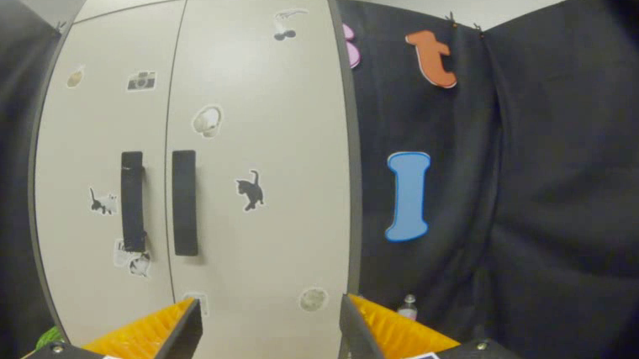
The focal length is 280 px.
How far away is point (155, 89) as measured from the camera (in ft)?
1.075

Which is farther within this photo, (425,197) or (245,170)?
(425,197)

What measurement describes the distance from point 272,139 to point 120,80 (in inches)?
10.85

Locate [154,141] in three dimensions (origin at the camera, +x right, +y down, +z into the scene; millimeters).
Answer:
(-230, -64, 324)

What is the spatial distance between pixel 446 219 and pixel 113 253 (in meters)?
0.915

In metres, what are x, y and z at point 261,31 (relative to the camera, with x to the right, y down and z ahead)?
(-0.081, -0.274, 0.369)

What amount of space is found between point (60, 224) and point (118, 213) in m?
0.122

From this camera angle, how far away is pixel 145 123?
0.322 m

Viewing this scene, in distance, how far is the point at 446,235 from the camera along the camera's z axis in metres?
0.832

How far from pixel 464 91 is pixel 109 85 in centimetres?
102.7

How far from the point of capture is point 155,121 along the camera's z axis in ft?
1.070

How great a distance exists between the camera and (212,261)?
33.5 centimetres

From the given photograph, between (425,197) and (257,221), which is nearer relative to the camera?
(257,221)

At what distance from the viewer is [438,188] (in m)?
0.850

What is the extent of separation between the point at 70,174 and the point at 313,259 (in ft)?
1.340

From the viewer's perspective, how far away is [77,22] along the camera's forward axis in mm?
261

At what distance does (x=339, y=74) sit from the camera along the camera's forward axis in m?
0.387

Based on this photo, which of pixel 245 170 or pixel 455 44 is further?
pixel 455 44

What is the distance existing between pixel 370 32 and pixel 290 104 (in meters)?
0.692

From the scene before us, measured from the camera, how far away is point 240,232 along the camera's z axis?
34.5 cm

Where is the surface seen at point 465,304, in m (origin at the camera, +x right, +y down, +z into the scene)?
(0.612, 0.543, 0.853)
